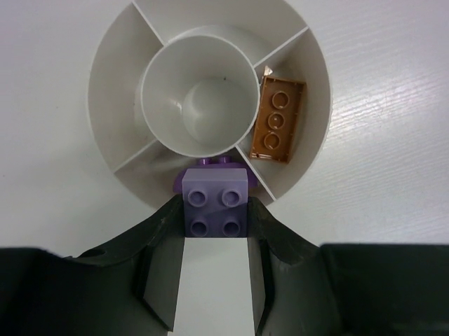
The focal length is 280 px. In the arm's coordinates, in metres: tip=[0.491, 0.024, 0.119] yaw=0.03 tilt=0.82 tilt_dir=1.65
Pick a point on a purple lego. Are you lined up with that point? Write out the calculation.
Purple lego: pixel (214, 192)
Spot straight below the gripper: (215, 201)
Error right in the image ≈ 0.001 m
Error up in the image ≈ 0.007 m
Image right, in the arm's axes = (cos(yaw), sin(yaw)) = (cos(0.03), sin(0.03)) = (1.000, 0.030)
Image up, in the arm's axes = (-sin(yaw), cos(yaw)) = (-0.030, 1.000)
Move = error right × image right + error up × image up = 0.001 × (1.000, 0.030) + 0.007 × (-0.030, 1.000) = (0.001, 0.007) m
Target = tip + move = (0.491, 0.024) + (0.001, 0.007) = (0.492, 0.031) m
Distance to move = √(0.001² + 0.007²) = 0.007 m
Lined up (within 0.02 m)? 0.007 < 0.02, so yes
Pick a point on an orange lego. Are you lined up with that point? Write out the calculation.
Orange lego: pixel (281, 99)
Spot straight below the gripper: (215, 201)
Error right in the image ≈ 0.044 m
Error up in the image ≈ 0.066 m
Image right, in the arm's axes = (cos(yaw), sin(yaw)) = (cos(0.03), sin(0.03)) = (1.000, 0.030)
Image up, in the arm's axes = (-sin(yaw), cos(yaw)) = (-0.030, 1.000)
Move = error right × image right + error up × image up = 0.044 × (1.000, 0.030) + 0.066 × (-0.030, 1.000) = (0.042, 0.067) m
Target = tip + move = (0.491, 0.024) + (0.042, 0.067) = (0.533, 0.091) m
Distance to move = √(0.042² + 0.067²) = 0.079 m
Lined up (within 0.02 m)? 0.079 ≥ 0.02, so no
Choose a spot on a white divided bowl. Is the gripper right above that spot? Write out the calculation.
White divided bowl: pixel (178, 66)
Spot straight below the gripper: (215, 201)
Error right in the image ≈ -0.023 m
Error up in the image ≈ 0.079 m
Image right, in the arm's axes = (cos(yaw), sin(yaw)) = (cos(0.03), sin(0.03)) = (1.000, 0.030)
Image up, in the arm's axes = (-sin(yaw), cos(yaw)) = (-0.030, 1.000)
Move = error right × image right + error up × image up = -0.023 × (1.000, 0.030) + 0.079 × (-0.030, 1.000) = (-0.025, 0.078) m
Target = tip + move = (0.491, 0.024) + (-0.025, 0.078) = (0.466, 0.102) m
Distance to move = √((-0.025)² + 0.078²) = 0.082 m
Lined up (within 0.02 m)? 0.082 ≥ 0.02, so no
